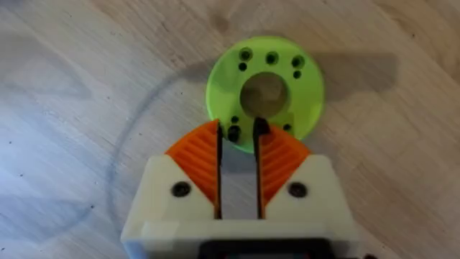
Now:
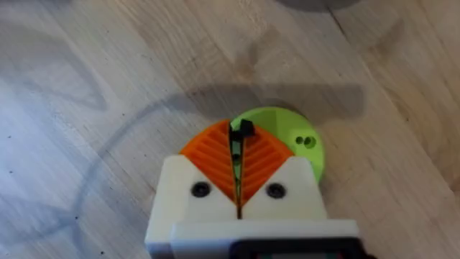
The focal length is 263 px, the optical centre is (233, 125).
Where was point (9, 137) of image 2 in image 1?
[10, 143]
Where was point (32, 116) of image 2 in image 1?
[24, 118]
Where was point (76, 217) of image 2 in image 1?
[92, 206]
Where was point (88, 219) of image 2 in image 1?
[102, 205]
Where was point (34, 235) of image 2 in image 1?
[58, 229]
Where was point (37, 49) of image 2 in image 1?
[9, 51]
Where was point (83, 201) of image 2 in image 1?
[94, 190]
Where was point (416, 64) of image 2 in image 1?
out of view
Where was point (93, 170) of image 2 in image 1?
[94, 158]
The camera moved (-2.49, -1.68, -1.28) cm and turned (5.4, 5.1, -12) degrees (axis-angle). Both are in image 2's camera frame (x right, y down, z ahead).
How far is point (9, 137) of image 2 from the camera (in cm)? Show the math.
Match in image 1: (10, 143)
Lens distortion: small
With the camera's turn undone = (10, 143) rotated by (-5.4, -5.1, 12) degrees = (-36, 117)
Disparity in x = -36 − 9 = -45 px
Pixels from centre = -36 − 233 = -269 px
Depth = (focal length × move right − pixels from centre × move ahead) / disparity = (263 × (-2.49) − (-269) × (-1.28)) / (-45) = (-654.87 − 344.32) / (-45) = -999.19 / (-45) = 22.2 cm
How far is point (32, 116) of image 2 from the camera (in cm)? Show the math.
Match in image 1: (24, 118)
Lens distortion: small
With the camera's turn undone = (24, 118) rotated by (-5.4, -5.1, 12) degrees = (-12, 94)
Disparity in x = -12 − 32 = -44 px
Pixels from centre = -12 − 233 = -245 px
Depth = (focal length × move right − pixels from centre × move ahead) / disparity = (263 × (-2.49) − (-245) × (-1.28)) / (-44) = (-654.87 − 313.6) / (-44) = -968.47 / (-44) = 22.0 cm
